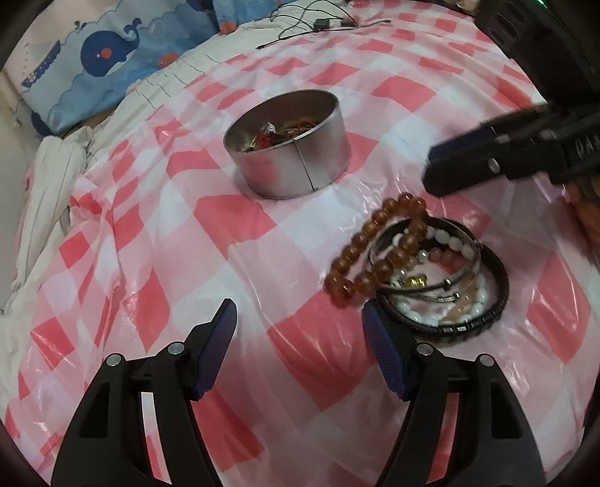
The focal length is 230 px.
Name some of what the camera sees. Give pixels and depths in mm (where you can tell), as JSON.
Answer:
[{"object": "dark braided band", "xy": [490, 313]}, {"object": "blue whale-print pillow", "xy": [94, 56]}, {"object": "round metal tin", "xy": [289, 150], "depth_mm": 142}, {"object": "pink-and-white checked plastic sheet", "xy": [188, 262], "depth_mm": 151}]

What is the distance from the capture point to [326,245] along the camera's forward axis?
0.147 metres

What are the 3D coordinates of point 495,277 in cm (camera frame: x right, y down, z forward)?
(11.5, 1.9, 9.8)

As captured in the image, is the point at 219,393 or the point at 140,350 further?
the point at 140,350

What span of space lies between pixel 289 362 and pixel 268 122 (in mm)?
209

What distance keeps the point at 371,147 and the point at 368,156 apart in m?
0.010

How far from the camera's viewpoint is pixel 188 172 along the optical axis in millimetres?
194

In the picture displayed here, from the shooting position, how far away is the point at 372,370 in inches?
3.92

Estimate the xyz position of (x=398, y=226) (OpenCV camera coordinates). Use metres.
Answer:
(0.062, -0.011, 0.133)

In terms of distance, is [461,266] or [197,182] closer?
[461,266]

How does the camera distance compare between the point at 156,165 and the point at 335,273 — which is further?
the point at 156,165

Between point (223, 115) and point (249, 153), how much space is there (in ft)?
0.610

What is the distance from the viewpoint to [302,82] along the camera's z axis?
0.262m

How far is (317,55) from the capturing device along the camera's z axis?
29.7 cm

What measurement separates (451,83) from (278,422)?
0.354 metres

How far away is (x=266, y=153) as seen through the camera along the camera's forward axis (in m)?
0.142

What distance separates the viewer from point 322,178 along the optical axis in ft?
0.555

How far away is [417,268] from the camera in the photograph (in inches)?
4.92
